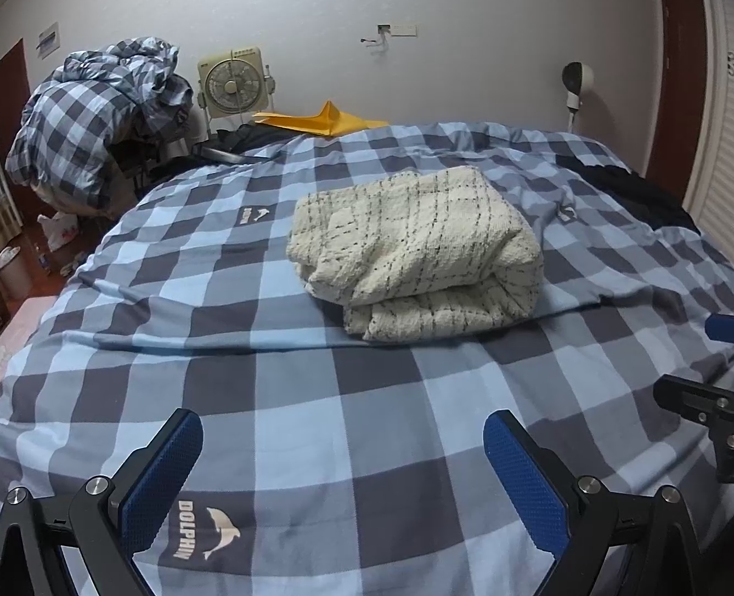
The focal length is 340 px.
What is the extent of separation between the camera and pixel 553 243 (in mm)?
477

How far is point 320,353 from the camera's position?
1.051 feet

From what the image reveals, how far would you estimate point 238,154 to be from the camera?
0.84m

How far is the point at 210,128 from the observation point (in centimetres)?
165.8

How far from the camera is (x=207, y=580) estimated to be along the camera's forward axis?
0.506 feet

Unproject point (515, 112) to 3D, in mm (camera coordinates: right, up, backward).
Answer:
(1001, 1234, -1851)

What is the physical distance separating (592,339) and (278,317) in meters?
0.36

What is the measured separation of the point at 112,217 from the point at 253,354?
4.537 feet

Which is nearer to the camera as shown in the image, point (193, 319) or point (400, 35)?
point (193, 319)

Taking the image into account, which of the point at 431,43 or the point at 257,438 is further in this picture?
the point at 431,43

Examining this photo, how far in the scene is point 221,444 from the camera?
246mm

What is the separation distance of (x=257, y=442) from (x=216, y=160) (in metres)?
0.85

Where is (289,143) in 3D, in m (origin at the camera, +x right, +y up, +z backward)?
(-0.206, 0.426, -0.840)

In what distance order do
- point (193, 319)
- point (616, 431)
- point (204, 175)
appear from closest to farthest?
point (616, 431) → point (193, 319) → point (204, 175)

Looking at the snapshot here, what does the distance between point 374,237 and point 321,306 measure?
0.10 m

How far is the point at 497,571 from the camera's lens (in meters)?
0.16

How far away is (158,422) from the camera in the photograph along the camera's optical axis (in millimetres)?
257
